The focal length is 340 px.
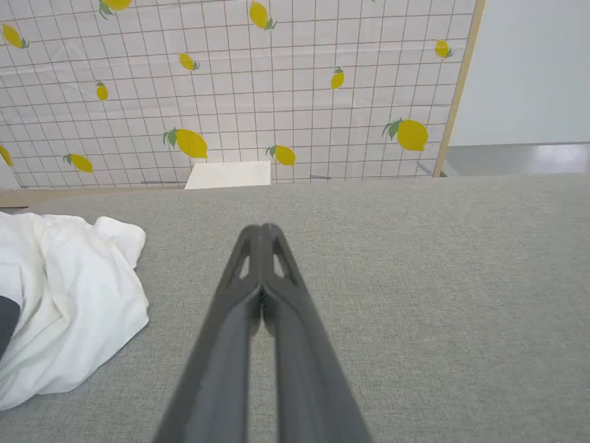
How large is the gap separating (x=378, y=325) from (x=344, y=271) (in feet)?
0.188

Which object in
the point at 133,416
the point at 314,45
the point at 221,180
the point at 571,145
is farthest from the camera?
the point at 571,145

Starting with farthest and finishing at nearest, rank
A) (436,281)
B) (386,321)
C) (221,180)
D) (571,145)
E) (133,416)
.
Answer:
1. (571,145)
2. (221,180)
3. (436,281)
4. (386,321)
5. (133,416)

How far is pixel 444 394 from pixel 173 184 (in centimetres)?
94.4

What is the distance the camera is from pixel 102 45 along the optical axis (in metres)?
0.750

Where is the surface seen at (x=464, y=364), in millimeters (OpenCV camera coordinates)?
(109, 93, 234)

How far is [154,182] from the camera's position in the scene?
99.6cm

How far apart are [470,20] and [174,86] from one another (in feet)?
2.340

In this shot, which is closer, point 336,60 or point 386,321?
point 386,321

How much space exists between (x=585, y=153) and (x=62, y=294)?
1570 mm

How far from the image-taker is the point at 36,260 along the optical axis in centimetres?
23.8

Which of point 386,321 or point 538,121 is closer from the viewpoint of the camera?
point 386,321

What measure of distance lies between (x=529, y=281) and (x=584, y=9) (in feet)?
3.593

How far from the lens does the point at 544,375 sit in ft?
0.753

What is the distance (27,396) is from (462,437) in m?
0.271

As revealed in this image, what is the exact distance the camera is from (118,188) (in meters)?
0.995

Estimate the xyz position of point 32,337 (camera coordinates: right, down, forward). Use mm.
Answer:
(-180, 80, 209)

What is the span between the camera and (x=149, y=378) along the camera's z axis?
0.219m

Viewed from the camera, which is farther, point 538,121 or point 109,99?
point 538,121

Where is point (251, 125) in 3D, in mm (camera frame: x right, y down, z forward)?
(-118, -265, 907)

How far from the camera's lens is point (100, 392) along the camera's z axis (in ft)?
0.688

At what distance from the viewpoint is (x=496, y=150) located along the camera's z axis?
1217 mm

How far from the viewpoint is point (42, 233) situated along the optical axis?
0.270 m
